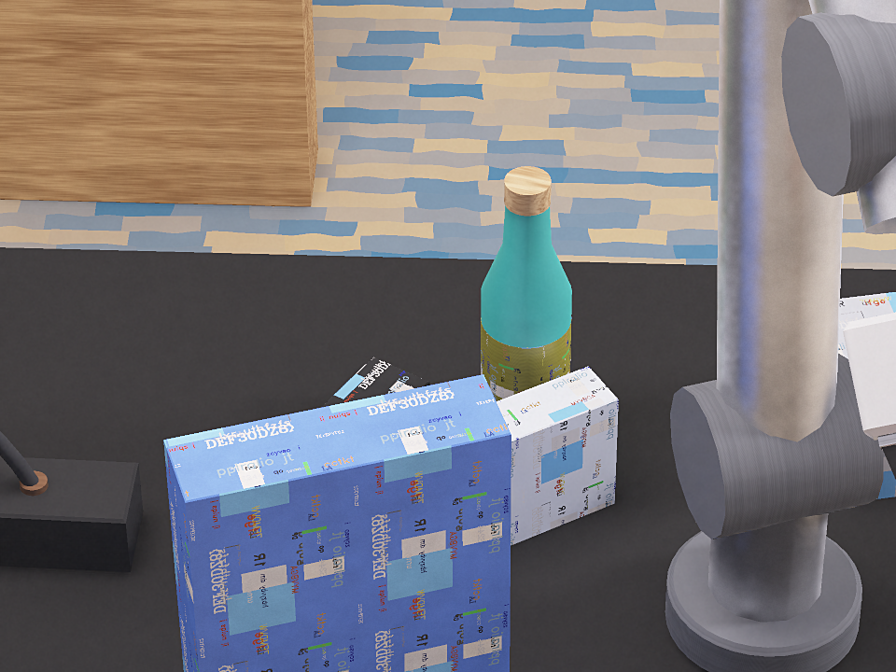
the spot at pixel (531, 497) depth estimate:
2.15 meters
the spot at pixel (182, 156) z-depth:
3.45 meters
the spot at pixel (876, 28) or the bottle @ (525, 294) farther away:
the bottle @ (525, 294)
